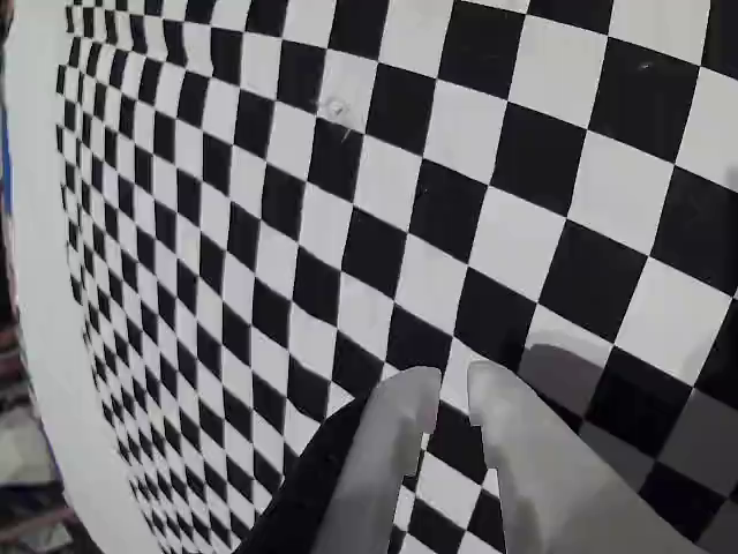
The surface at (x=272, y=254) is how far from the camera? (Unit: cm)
Roughly 20.2 cm.
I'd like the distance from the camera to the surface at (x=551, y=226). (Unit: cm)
Roughly 13.3 cm.
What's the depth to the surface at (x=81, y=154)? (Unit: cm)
Roughly 31.3 cm.
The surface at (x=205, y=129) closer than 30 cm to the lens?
Yes.
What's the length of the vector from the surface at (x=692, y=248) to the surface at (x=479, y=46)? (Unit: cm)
Roughly 6.4 cm.
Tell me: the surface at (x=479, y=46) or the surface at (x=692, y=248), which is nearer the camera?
The surface at (x=692, y=248).
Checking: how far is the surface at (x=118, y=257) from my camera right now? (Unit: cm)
Roughly 30.1 cm.
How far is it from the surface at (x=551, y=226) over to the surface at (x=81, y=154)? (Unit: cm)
Roughly 29.2 cm.
